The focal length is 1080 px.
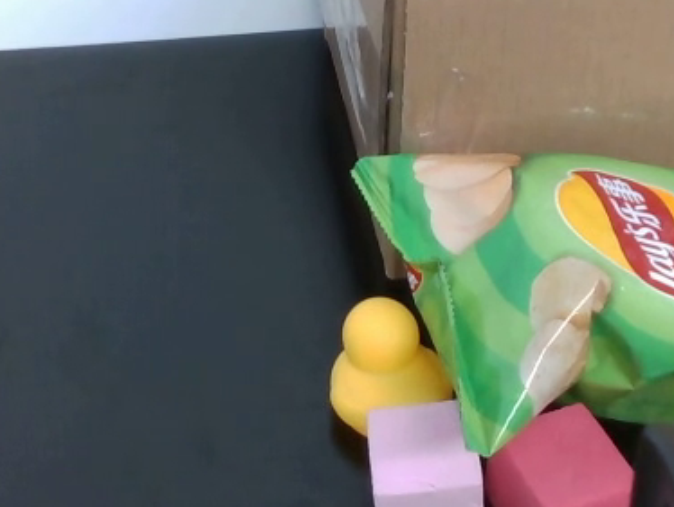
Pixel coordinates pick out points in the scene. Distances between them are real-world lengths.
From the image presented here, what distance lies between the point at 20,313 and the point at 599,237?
0.25 metres

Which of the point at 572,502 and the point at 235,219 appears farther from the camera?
the point at 235,219

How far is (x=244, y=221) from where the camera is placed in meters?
0.52

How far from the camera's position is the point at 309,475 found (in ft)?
1.33

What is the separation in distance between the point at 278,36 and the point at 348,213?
0.17 m

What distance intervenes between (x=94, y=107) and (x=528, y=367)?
331 mm

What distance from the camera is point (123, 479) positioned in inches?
15.92

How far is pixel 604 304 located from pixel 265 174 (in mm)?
229

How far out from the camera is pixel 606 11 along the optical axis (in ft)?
1.31

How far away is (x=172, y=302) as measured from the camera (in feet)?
1.56

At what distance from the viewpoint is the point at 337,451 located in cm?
41.4

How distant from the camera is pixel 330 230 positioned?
51.0 centimetres

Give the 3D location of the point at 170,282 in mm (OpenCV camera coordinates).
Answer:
(-75, 13, 484)

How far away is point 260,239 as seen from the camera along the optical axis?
1.661 ft

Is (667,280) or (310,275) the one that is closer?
(667,280)

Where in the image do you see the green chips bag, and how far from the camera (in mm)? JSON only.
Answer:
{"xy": [638, 275], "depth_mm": 365}

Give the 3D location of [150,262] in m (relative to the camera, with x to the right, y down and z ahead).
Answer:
(-0.085, 0.004, 0.494)
